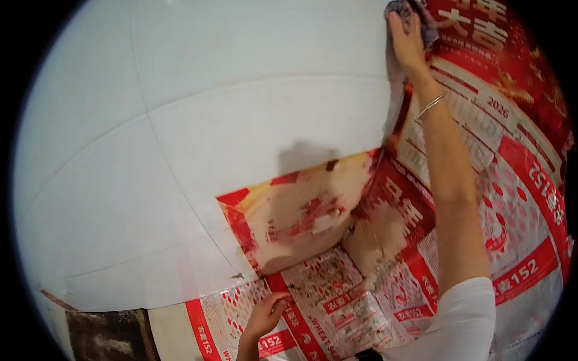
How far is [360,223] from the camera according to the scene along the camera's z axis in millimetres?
656

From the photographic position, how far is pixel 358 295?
689 mm

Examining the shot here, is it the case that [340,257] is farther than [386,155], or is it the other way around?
[340,257]

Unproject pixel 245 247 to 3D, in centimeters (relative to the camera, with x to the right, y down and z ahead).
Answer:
(-14.2, 15.5, 48.5)

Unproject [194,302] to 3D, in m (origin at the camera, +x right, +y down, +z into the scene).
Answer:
(-0.454, 0.494, 0.629)

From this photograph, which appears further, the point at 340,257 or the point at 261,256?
the point at 340,257

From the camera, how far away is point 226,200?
33.2 cm

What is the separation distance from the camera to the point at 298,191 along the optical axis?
412 mm

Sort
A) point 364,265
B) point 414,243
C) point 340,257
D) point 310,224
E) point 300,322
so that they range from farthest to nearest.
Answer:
point 340,257 > point 364,265 > point 300,322 > point 310,224 > point 414,243

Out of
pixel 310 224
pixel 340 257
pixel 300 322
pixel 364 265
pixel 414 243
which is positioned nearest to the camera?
pixel 414 243

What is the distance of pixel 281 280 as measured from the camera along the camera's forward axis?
73.3 centimetres

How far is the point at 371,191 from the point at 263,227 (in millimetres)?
348

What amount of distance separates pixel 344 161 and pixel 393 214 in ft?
0.75

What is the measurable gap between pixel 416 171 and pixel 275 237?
40.8 cm

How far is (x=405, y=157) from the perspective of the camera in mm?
385

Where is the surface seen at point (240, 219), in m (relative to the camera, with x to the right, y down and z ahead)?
(-0.123, 0.061, 0.387)

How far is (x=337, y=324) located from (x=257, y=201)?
24.68 inches

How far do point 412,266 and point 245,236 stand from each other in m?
0.47

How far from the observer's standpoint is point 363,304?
658 mm

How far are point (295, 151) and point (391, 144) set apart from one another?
26.1cm

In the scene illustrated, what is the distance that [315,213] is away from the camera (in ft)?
1.69

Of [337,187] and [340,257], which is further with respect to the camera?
[340,257]

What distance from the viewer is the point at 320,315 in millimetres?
633
